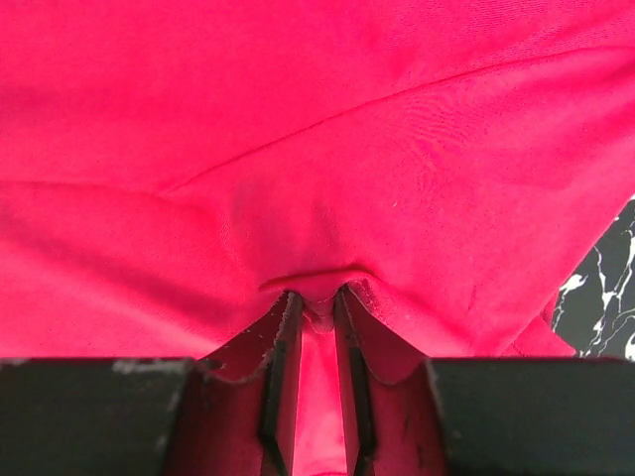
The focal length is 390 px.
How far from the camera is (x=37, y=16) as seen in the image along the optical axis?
96mm

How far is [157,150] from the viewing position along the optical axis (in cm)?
11.6

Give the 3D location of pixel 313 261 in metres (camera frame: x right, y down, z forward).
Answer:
(-0.003, 0.007, 0.143)

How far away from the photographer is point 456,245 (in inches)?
6.30

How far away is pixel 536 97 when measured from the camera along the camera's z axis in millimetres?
142

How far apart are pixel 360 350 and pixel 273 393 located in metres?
0.022

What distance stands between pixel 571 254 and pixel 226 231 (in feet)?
0.485

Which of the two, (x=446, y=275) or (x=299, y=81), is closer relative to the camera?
(x=299, y=81)

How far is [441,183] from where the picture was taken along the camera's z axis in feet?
0.485

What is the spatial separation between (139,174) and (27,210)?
35mm

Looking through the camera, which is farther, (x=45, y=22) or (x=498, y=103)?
(x=498, y=103)

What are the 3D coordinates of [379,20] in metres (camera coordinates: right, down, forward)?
(0.018, -0.068, 0.118)

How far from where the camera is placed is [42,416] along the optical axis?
32 mm

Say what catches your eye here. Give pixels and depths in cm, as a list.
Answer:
- table [607, 298]: 22.0 cm

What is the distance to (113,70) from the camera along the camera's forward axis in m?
0.105

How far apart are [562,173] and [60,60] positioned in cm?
17.5

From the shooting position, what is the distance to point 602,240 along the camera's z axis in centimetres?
19.7
